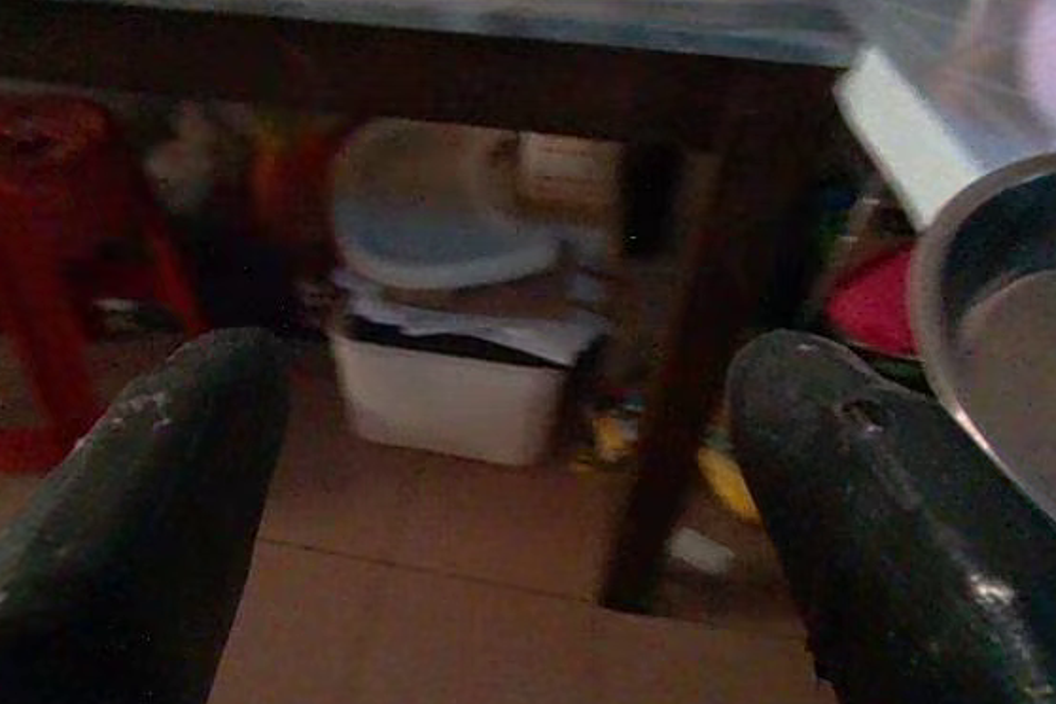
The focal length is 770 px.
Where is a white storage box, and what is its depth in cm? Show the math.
Location: (428, 402)
Opposite edges: (339, 377), (554, 422)
Span in pixels = sqrt((554 - 339)**2 + (422 - 377)**2) = 220 px
Real span ~ 28.5 cm
Distance from the camera = focal length * real span / span in pixels = 770 * 28.5 / 220 = 99.8 cm
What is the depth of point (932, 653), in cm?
6.1
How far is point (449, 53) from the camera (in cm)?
51.0
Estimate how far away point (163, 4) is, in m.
0.515
